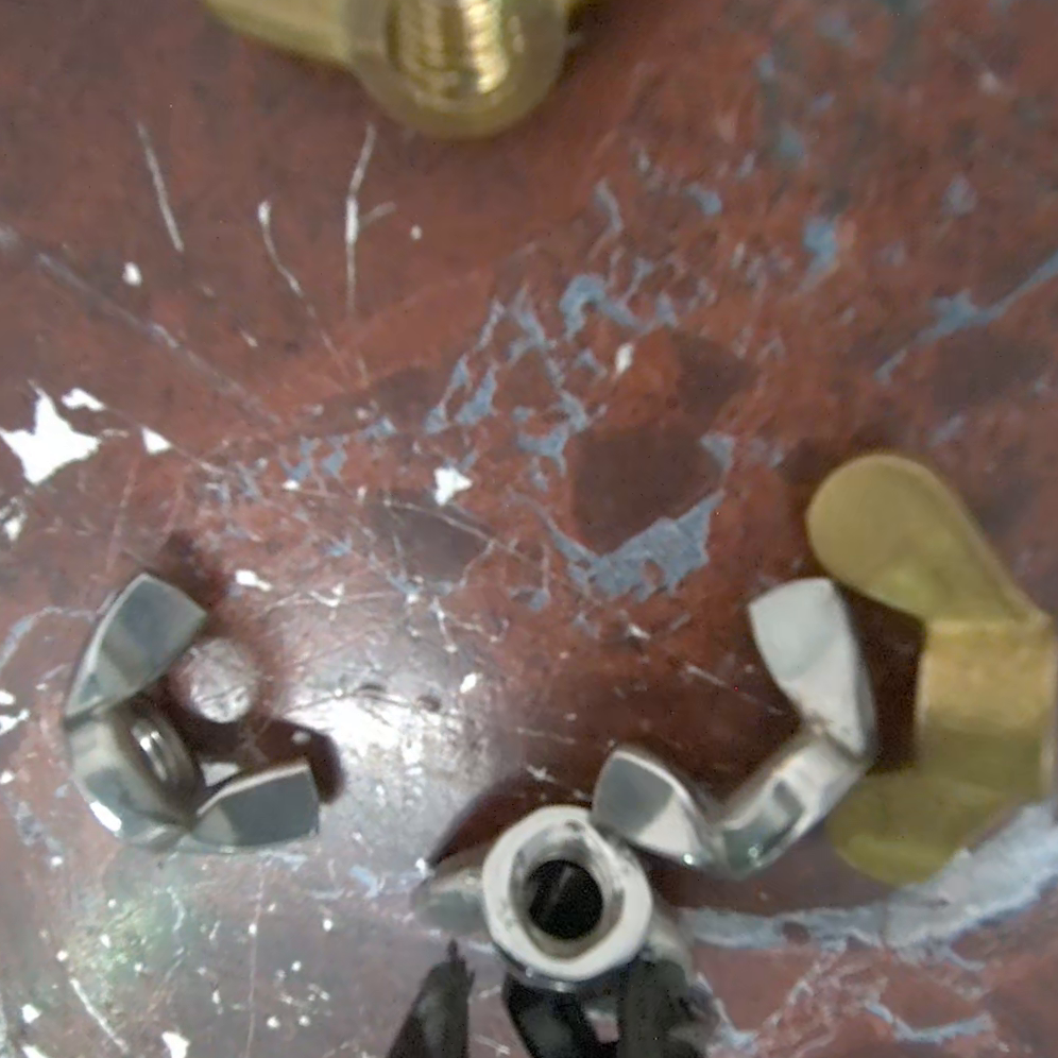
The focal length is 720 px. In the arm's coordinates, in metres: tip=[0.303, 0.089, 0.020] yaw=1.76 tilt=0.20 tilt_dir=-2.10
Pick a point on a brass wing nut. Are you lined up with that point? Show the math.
Brass wing nut: at (443, 20)
Where the gripper would land: (525, 997)
Gap right in the image ≈ -0.007 m
Gap up in the image ≈ 0.101 m
Image right, in the arm's axes = (cos(yaw), sin(yaw)) = (cos(1.76), sin(1.76)) = (-0.188, 0.982)
Image up, in the arm's axes = (-sin(yaw), cos(yaw)) = (-0.982, -0.188)
Move = gap right × image right + gap up × image up = -0.007 × (-0.188, 0.982) + 0.101 × (-0.982, -0.188) = (-0.098, -0.026) m
Target = tip + move = (0.303, 0.089) + (-0.098, -0.026) = (0.205, 0.063) m
Length of the move = √((-0.098)² + (-0.026)²) = 0.101 m
Lined up (within 0.02 m)? 0.101 ≥ 0.02, so no
